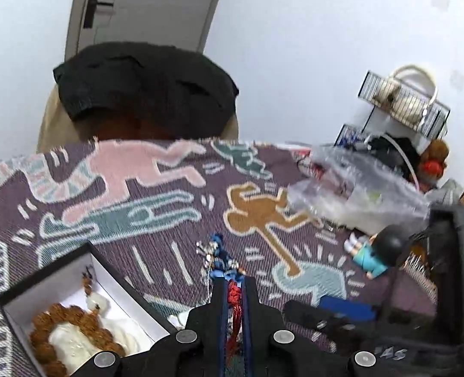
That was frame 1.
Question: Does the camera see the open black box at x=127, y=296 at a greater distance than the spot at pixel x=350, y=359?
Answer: Yes

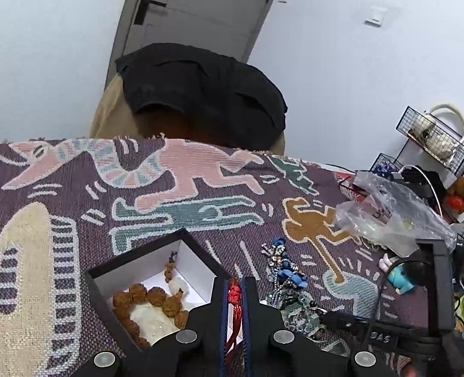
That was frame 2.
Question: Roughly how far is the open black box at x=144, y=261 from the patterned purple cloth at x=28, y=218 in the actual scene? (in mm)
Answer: It's about 170mm.

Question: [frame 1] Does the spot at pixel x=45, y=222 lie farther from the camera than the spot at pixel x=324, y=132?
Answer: No

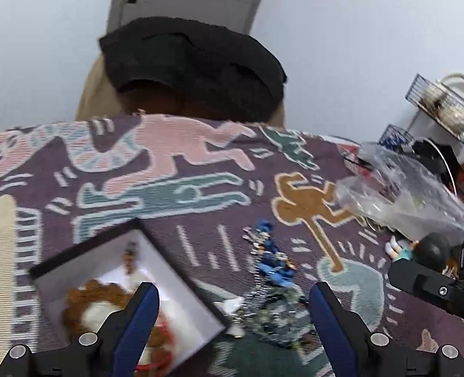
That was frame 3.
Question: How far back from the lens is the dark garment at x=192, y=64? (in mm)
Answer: Approximately 581mm.

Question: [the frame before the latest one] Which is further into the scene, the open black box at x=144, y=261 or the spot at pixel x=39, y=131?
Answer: The spot at pixel x=39, y=131 is the more distant one.

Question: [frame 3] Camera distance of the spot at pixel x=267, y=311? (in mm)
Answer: It's 238mm away.

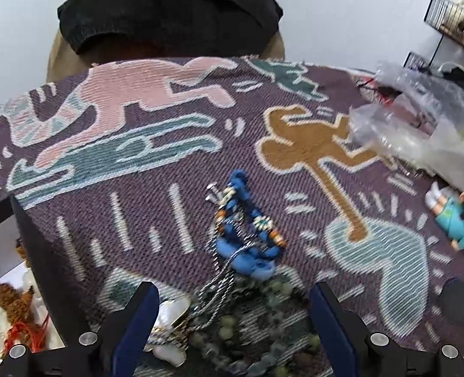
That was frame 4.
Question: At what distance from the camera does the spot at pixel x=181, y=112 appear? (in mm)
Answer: I'd estimate 285mm.

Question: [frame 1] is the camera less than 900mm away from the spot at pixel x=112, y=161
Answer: Yes

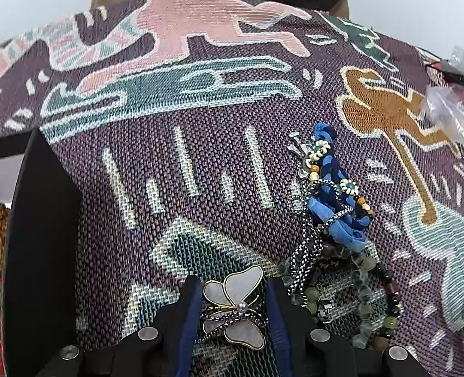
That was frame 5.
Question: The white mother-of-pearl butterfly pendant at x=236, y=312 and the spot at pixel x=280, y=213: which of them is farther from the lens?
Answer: The spot at pixel x=280, y=213 is deeper.

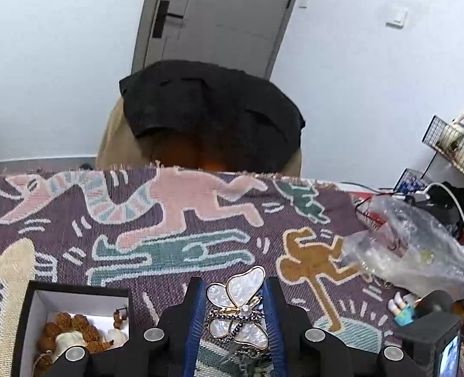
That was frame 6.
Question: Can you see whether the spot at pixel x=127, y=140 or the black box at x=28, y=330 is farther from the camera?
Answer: That's the spot at pixel x=127, y=140.

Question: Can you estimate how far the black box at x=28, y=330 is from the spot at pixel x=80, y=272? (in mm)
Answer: My estimate is 114mm.

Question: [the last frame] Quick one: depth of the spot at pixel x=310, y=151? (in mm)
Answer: 1350mm or so.

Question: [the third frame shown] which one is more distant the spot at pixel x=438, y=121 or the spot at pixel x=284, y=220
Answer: That would be the spot at pixel x=438, y=121.

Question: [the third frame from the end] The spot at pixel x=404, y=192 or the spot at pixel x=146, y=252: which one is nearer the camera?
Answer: Looks like the spot at pixel x=146, y=252.

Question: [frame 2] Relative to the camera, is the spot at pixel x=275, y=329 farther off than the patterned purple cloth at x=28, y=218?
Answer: No

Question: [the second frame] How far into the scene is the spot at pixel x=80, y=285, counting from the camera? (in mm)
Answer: Around 216mm.

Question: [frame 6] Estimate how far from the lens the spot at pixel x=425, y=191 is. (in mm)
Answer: 561mm, roughly.

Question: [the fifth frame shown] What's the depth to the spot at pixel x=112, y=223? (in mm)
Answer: Roughly 135mm.

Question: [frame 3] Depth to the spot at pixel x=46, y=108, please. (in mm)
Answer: I'd say 1295mm.

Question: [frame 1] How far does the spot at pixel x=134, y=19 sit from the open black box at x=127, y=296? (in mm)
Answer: I'd say 1605mm.

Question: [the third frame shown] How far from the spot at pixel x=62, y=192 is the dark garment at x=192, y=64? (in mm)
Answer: Around 443mm, point to point.

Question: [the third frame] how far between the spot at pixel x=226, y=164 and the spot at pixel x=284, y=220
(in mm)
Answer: About 132mm, straight-line.

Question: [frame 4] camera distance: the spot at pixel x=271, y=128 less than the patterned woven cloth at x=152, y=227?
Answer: No

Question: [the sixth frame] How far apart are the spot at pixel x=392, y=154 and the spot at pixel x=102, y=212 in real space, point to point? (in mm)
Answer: Roughly 982mm.

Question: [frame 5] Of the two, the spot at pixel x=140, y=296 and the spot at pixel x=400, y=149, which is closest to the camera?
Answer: The spot at pixel x=140, y=296 is the nearer one.

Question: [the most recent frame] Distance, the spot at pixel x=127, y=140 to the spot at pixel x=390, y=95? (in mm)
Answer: I'd say 956mm.

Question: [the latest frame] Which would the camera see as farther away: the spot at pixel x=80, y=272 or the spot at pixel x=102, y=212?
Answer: Farther: the spot at pixel x=102, y=212

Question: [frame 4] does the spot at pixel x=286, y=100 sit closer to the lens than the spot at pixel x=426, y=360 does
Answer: No

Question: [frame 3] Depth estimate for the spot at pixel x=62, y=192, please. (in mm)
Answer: 275mm.

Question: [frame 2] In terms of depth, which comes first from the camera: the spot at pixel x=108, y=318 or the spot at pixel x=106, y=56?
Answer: The closer one is the spot at pixel x=108, y=318.

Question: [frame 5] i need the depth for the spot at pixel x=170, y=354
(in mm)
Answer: 68mm, roughly.

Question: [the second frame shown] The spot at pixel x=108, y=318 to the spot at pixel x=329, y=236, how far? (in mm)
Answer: roughly 377mm

